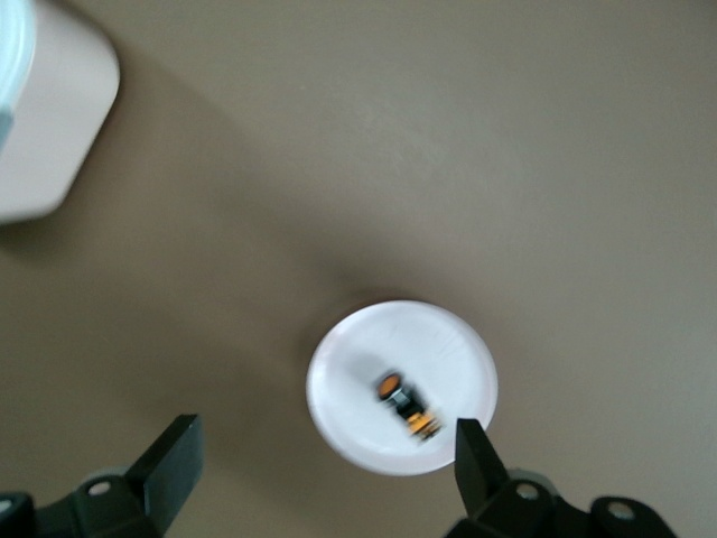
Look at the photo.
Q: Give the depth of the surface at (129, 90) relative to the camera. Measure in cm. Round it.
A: about 42 cm
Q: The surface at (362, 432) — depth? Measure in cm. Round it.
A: about 46 cm
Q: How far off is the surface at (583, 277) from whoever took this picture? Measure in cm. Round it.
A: about 41 cm
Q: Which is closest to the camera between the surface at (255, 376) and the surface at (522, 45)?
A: the surface at (522, 45)
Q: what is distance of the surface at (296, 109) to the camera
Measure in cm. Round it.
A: about 41 cm
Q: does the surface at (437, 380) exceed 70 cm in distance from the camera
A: nope
